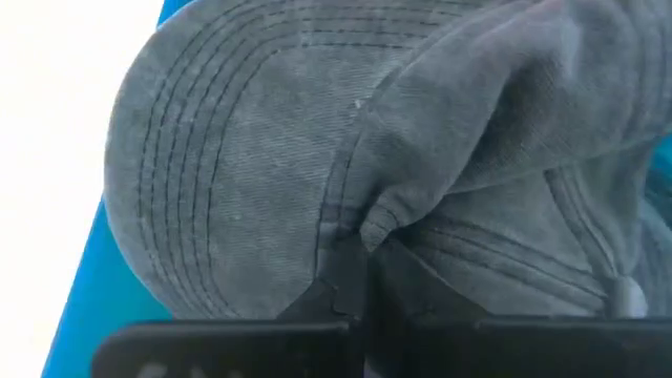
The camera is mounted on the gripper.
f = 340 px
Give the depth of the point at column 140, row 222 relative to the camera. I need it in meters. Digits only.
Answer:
0.116
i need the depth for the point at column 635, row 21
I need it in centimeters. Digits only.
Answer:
11.1
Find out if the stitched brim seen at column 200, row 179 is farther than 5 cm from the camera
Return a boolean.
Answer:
true
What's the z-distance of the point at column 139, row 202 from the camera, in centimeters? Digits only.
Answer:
11.4
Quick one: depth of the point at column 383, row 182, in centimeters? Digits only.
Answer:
10.9
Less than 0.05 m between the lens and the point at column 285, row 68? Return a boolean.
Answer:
false
